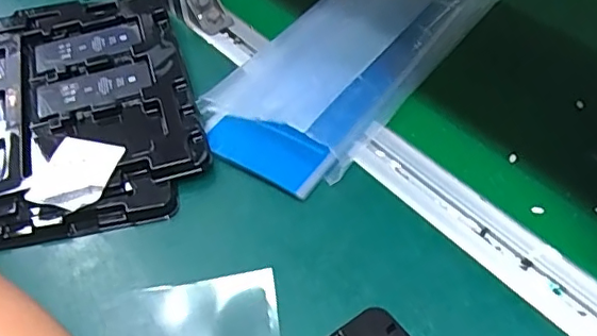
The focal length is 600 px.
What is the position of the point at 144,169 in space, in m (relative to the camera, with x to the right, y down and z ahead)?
(-0.110, 0.001, 0.417)

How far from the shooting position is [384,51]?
0.44 metres

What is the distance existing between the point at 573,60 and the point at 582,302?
0.22 m

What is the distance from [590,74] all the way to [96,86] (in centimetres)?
39.2

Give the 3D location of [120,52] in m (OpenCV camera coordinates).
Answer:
(-0.152, -0.099, 0.498)

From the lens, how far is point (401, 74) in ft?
1.58

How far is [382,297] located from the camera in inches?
14.25

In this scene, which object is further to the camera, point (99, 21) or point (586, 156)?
point (99, 21)

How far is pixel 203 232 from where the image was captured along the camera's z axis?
395 millimetres

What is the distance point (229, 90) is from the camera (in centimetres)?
47.3

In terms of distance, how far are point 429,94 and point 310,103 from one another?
110 millimetres

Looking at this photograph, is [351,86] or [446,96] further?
[446,96]

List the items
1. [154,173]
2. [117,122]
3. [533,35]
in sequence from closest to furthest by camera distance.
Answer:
[154,173]
[117,122]
[533,35]

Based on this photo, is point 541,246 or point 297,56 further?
point 297,56

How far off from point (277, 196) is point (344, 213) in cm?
4.7

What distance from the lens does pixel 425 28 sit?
0.47m

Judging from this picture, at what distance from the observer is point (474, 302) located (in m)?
0.36

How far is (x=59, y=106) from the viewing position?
1.512 ft

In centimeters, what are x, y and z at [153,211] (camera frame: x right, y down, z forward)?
(-10.0, 3.0, 40.4)

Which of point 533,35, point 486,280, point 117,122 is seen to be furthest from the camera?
point 533,35

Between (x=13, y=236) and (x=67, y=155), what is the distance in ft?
0.22

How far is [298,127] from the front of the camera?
0.40m

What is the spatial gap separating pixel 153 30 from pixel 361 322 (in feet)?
1.10
